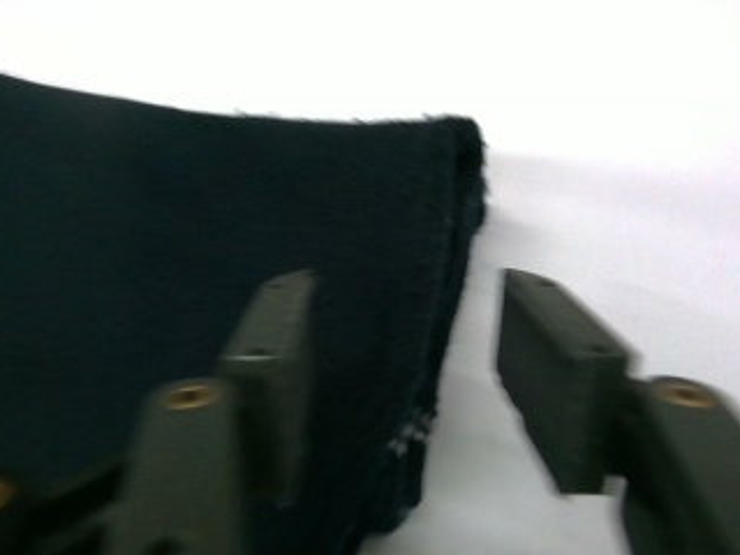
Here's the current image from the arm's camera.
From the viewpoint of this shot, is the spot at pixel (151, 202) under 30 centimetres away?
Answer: Yes.
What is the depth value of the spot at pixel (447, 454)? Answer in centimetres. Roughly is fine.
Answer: Approximately 13 centimetres.
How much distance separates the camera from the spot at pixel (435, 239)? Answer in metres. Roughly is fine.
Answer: Approximately 0.13 metres.
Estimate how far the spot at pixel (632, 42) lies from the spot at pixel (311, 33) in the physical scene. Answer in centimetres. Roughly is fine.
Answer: Approximately 14 centimetres.
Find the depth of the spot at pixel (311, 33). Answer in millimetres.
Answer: Approximately 244 millimetres.
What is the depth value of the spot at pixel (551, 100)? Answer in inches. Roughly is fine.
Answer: Approximately 8 inches.
